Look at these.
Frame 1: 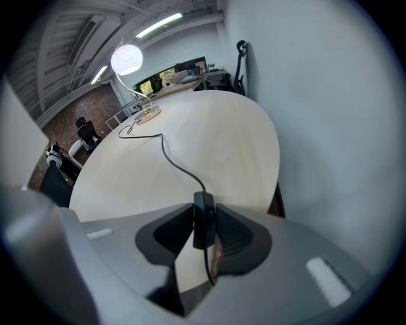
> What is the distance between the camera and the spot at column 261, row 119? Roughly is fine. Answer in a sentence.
It's roughly 21 cm from the lens.
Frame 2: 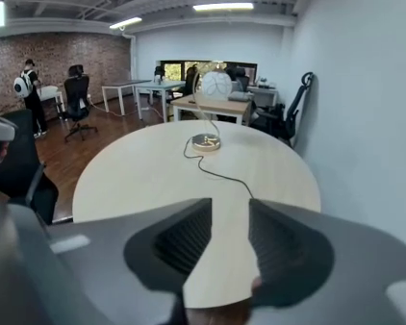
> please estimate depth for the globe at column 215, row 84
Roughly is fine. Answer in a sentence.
Its depth is about 49 cm.
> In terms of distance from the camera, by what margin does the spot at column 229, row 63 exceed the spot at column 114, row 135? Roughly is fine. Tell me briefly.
Roughly 75 cm.
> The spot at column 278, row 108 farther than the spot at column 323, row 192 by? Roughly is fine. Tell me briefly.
Around 60 cm, I think.
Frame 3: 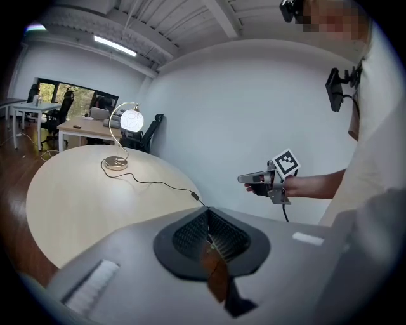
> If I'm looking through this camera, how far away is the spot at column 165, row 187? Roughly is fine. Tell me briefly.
Maybe 54 cm.
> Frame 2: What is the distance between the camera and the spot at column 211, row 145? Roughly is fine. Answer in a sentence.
It's roughly 68 cm from the lens.
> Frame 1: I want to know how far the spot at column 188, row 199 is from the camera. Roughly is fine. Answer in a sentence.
The depth is 13 cm.
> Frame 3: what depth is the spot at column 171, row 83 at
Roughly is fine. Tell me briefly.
Looks like 165 cm.
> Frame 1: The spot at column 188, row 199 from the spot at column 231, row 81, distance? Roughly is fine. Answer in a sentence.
My estimate is 157 cm.
